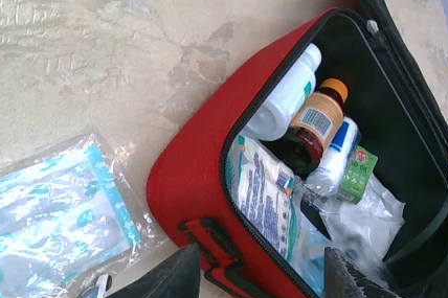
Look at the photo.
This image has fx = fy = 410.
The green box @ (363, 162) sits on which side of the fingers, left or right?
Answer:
right
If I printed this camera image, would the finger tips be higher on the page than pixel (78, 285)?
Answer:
yes
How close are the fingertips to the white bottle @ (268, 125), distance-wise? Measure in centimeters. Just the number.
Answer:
18.9
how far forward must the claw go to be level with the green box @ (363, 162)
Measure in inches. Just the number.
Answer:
8.3
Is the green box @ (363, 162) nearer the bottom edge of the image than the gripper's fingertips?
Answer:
no
